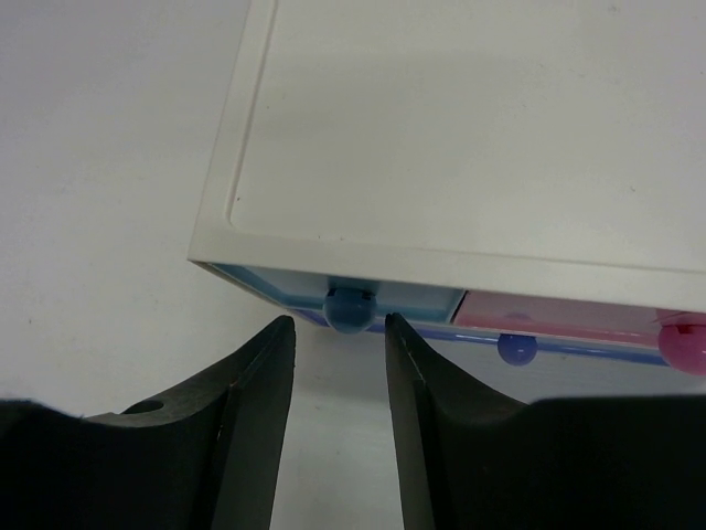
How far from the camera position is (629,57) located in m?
0.119

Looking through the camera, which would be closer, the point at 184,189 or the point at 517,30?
the point at 517,30

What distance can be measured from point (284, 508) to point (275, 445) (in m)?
0.166

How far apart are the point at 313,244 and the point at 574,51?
9.1 cm

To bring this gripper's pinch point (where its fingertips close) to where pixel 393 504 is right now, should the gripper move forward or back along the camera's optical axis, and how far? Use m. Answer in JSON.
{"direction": "forward", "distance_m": 0.093}

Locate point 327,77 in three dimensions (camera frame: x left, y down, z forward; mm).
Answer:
(9, -58, 131)

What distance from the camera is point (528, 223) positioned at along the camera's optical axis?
0.111 metres

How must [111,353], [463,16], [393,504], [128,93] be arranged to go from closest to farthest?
1. [463,16]
2. [393,504]
3. [111,353]
4. [128,93]

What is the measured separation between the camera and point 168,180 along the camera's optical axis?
0.319 meters

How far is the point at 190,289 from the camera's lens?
0.294 metres

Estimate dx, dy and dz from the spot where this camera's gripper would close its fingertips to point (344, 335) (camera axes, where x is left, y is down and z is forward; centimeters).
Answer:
(0.1, 2.2, 12.1)

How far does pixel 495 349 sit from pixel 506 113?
16.8 cm

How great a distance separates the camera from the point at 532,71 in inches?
4.79

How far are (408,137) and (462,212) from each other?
0.088 ft

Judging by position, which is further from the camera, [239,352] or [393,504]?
[393,504]

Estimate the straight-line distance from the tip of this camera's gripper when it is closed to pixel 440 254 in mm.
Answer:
51

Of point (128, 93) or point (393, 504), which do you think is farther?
point (128, 93)

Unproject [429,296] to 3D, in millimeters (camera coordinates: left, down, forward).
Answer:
(-24, 9, 140)

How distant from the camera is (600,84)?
0.388 ft

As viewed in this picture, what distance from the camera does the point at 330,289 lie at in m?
0.152

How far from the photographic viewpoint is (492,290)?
0.108 metres

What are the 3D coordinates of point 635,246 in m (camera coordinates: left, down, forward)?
(-0.069, -0.005, 0.105)

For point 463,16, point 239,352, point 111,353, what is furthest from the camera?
point 111,353

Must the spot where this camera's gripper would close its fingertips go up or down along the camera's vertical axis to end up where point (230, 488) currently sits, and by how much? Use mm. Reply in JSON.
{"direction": "down", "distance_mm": 18}

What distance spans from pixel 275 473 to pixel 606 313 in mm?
112

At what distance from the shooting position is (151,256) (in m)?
0.304

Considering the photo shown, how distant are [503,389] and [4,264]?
360mm
